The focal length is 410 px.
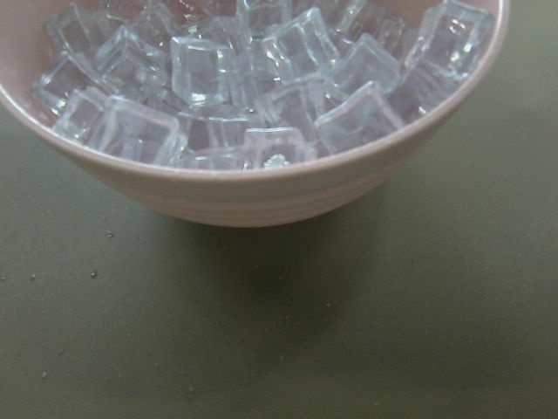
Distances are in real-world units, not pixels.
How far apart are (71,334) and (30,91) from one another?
0.352ft

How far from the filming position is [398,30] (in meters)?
0.194

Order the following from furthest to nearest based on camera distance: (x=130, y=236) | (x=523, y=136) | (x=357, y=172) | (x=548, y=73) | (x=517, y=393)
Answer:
(x=548, y=73), (x=523, y=136), (x=130, y=236), (x=517, y=393), (x=357, y=172)

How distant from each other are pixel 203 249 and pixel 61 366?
0.265 feet

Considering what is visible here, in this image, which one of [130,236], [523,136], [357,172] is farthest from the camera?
[523,136]

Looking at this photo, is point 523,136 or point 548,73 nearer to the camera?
point 523,136

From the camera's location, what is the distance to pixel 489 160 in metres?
0.228

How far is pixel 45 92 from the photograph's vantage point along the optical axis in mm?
160

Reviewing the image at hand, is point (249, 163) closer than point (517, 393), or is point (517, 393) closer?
point (249, 163)

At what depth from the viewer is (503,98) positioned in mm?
250

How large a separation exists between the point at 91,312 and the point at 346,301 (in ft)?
0.395

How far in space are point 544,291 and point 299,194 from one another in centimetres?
14.5

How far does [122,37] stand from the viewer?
0.180 metres

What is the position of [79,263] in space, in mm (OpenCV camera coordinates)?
(-100, 26, 203)

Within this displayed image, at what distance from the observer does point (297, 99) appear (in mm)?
157

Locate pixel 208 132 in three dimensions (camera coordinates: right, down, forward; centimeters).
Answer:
(-2.9, -3.2, 16.4)

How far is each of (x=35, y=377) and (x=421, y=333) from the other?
0.173 metres

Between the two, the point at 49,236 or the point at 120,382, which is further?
the point at 49,236

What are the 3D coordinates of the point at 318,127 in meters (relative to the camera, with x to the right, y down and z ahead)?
(0.013, -0.028, 0.135)

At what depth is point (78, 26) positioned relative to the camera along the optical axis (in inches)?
7.29

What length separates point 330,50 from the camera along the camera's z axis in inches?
6.71

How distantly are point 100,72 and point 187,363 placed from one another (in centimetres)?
13.1

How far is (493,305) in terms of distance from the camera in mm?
189
